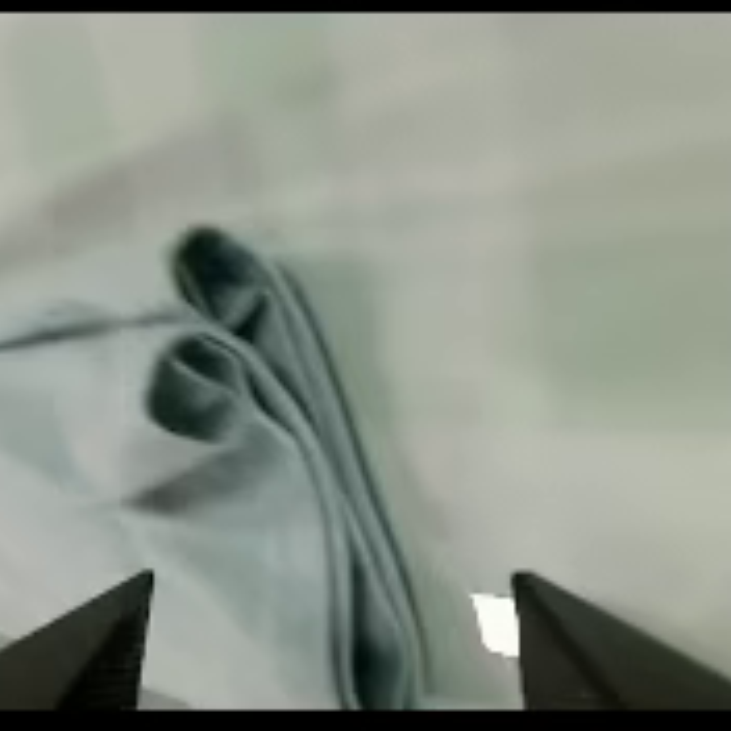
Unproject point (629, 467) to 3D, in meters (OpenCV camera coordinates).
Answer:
(0.057, 0.022, 0.206)

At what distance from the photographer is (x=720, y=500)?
19.5cm

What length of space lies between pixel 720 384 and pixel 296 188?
110 millimetres

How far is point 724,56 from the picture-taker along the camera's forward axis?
6.48 inches

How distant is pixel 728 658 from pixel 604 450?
0.053 m

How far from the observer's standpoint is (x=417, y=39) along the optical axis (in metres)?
0.200

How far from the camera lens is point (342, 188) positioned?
227 millimetres

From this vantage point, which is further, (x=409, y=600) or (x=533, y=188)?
(x=409, y=600)

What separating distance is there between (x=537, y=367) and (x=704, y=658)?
2.94 inches

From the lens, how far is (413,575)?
264 mm

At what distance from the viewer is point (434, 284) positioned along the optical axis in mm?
220

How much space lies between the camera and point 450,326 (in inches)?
8.74

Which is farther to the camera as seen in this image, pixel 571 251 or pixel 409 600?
pixel 409 600

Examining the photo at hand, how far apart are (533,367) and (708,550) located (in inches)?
2.08

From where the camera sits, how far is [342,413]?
9.89 inches

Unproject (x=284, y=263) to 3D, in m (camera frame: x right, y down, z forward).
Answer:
(-0.021, -0.027, 0.249)

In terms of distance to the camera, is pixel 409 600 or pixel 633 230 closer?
pixel 633 230

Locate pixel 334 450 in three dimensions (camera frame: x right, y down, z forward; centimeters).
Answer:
(-0.9, 2.3, 25.9)

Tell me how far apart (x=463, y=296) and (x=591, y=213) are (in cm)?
3.8

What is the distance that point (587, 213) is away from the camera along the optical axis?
0.621 feet
